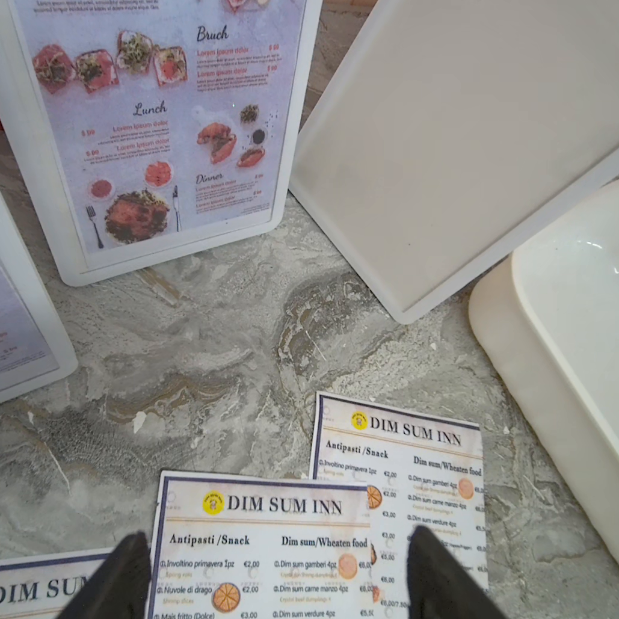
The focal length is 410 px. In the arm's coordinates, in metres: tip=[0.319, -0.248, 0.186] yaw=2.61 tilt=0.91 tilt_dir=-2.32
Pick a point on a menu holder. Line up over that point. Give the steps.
Menu holder: pixel (145, 54)
Going straight down, the gripper lands at: (201, 520)
Offset right in the image ≈ -0.054 m
Offset up in the image ≈ 0.191 m
Image right, in the arm's axes = (cos(yaw), sin(yaw)) = (cos(2.61), sin(2.61)) = (-0.862, 0.507)
Image up, in the arm's axes = (-sin(yaw), cos(yaw)) = (-0.507, -0.862)
Move = offset right * image right + offset up * image up = -0.054 * (-0.862, 0.507) + 0.191 * (-0.507, -0.862) = (-0.050, -0.192) m
Target = tip + move = (0.319, -0.248) + (-0.050, -0.192) = (0.269, -0.440) m
Distance to move = sqrt((-0.050)^2 + (-0.192)^2) = 0.198 m
Lined up already (within 0.02 m)? 0.198 >= 0.02, so no
